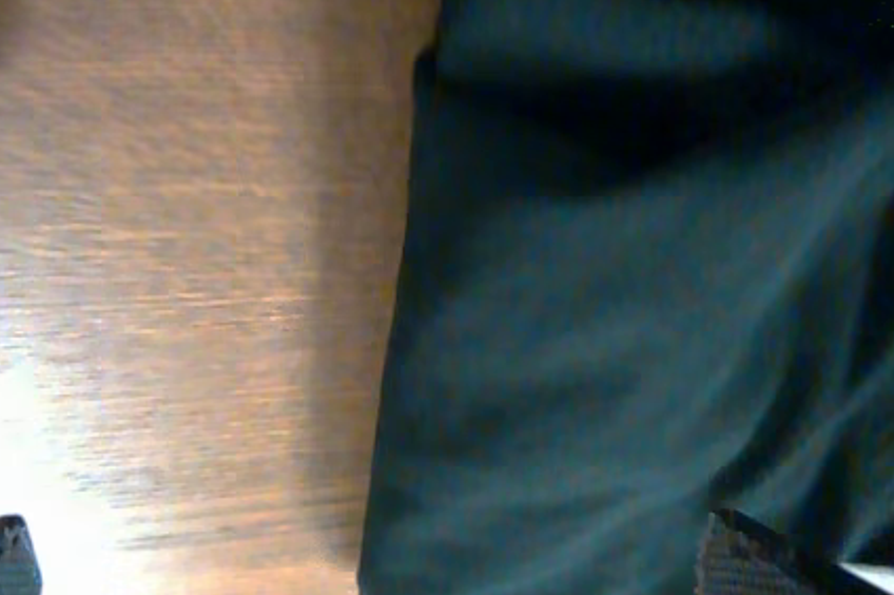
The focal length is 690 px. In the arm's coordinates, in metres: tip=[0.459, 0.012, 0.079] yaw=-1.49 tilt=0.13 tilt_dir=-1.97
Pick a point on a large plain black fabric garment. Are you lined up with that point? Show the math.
Large plain black fabric garment: pixel (720, 309)
Where the gripper would land: (329, 270)
Offset right in the image ≈ 0.098 m
Offset up in the image ≈ -0.009 m
Image right, in the arm's axes = (cos(yaw), sin(yaw)) = (cos(-1.49), sin(-1.49)) = (0.081, -0.997)
Image up, in the arm's axes = (-sin(yaw), cos(yaw)) = (0.997, 0.081)
Move = offset right × image right + offset up × image up = 0.098 × (0.081, -0.997) + (-0.009) × (0.997, 0.081) = (-0.001, -0.098) m
Target = tip + move = (0.459, 0.012) + (-0.001, -0.098) = (0.458, -0.086) m
Length of the move = √((-0.001)² + (-0.098)²) = 0.098 m
Lined up (within 0.02 m)? 0.098 ≥ 0.02, so no
